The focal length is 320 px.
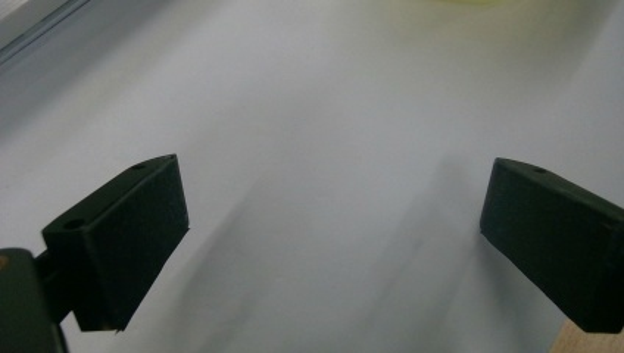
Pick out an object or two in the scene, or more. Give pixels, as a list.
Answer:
- container (471, 3)

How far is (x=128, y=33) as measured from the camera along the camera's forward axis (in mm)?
158

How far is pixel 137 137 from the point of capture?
13.2cm

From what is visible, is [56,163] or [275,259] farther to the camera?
[56,163]

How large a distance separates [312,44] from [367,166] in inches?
2.55

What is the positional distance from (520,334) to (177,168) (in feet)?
0.356

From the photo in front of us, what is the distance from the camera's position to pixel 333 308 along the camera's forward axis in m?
0.099

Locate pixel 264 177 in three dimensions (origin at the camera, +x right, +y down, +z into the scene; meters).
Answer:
(-0.017, 0.001, 0.120)

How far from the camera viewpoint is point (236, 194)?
0.388 feet

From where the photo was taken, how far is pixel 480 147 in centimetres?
11.8

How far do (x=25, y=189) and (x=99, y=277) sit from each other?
0.105m

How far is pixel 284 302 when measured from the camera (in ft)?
0.333

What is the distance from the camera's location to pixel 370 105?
5.07 inches

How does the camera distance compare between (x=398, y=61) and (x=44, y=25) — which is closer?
(x=398, y=61)

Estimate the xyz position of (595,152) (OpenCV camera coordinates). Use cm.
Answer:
(10.1, -0.8, 11.2)

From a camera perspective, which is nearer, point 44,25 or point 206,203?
point 206,203

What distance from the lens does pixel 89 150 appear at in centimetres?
13.2
